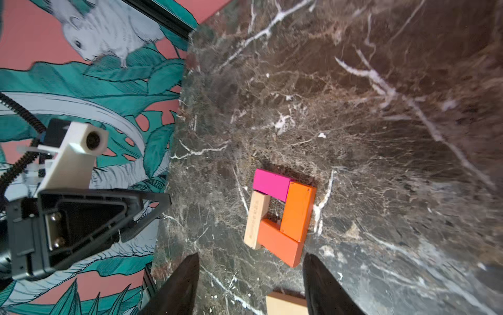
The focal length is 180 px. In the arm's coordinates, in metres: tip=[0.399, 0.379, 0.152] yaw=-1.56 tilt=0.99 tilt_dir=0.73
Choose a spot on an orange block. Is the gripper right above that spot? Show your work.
Orange block: at (301, 196)
Spot straight below the gripper: (340, 234)
Gap right in the image ≈ -0.034 m
Gap up in the image ≈ 0.038 m
Image right, in the arm's axes = (cos(yaw), sin(yaw)) = (cos(-1.56), sin(-1.56)) = (0.011, -1.000)
Image up, in the arm's axes = (-sin(yaw), cos(yaw)) = (1.000, 0.011)
Move = gap right × image right + gap up × image up = -0.034 × (0.011, -1.000) + 0.038 × (1.000, 0.011) = (0.038, 0.034) m
Target = tip + move = (0.399, 0.379) + (0.038, 0.034) = (0.437, 0.413) m
Length of the move = √(0.038² + 0.034²) = 0.051 m
Lined up (within 0.02 m)? 0.051 ≥ 0.02, so no
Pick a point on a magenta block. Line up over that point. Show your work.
Magenta block: at (271, 183)
Spot straight below the gripper: (340, 234)
Gap right in the image ≈ -0.075 m
Gap up in the image ≈ 0.055 m
Image right, in the arm's axes = (cos(yaw), sin(yaw)) = (cos(-1.56), sin(-1.56)) = (0.011, -1.000)
Image up, in the arm's axes = (-sin(yaw), cos(yaw)) = (1.000, 0.011)
Move = gap right × image right + gap up × image up = -0.075 × (0.011, -1.000) + 0.055 × (1.000, 0.011) = (0.054, 0.076) m
Target = tip + move = (0.399, 0.379) + (0.054, 0.076) = (0.453, 0.455) m
Length of the move = √(0.054² + 0.076²) = 0.093 m
Lined up before the move (within 0.02 m)? 0.093 ≥ 0.02, so no
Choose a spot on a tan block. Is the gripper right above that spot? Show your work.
Tan block: at (259, 204)
Spot straight below the gripper: (340, 234)
Gap right in the image ≈ -0.099 m
Gap up in the image ≈ 0.029 m
Image right, in the arm's axes = (cos(yaw), sin(yaw)) = (cos(-1.56), sin(-1.56)) = (0.011, -1.000)
Image up, in the arm's axes = (-sin(yaw), cos(yaw)) = (1.000, 0.011)
Move = gap right × image right + gap up × image up = -0.099 × (0.011, -1.000) + 0.029 × (1.000, 0.011) = (0.028, 0.099) m
Target = tip + move = (0.399, 0.379) + (0.028, 0.099) = (0.427, 0.478) m
Length of the move = √(0.028² + 0.099²) = 0.103 m
Lined up (within 0.02 m)? 0.103 ≥ 0.02, so no
